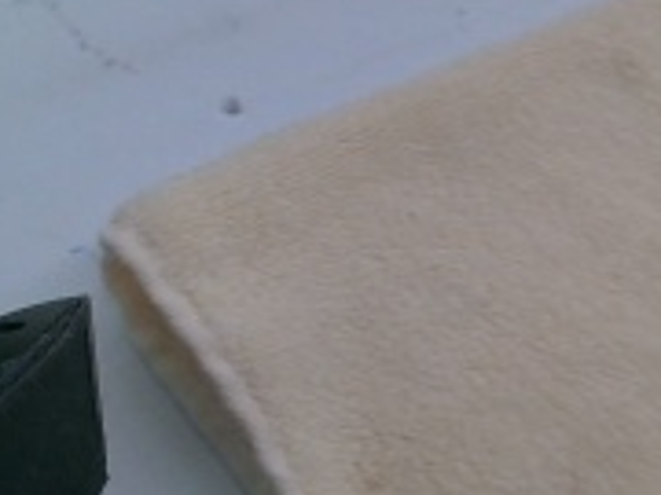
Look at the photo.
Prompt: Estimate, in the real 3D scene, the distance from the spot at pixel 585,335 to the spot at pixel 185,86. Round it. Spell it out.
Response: twelve centimetres

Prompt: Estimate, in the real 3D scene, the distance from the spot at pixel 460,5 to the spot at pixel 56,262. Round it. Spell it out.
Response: fifteen centimetres

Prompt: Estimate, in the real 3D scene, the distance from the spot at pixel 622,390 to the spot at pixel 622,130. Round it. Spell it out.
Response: nine centimetres

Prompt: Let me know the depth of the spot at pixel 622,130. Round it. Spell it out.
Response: twenty-three centimetres

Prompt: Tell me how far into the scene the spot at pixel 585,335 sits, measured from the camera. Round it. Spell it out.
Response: nineteen centimetres

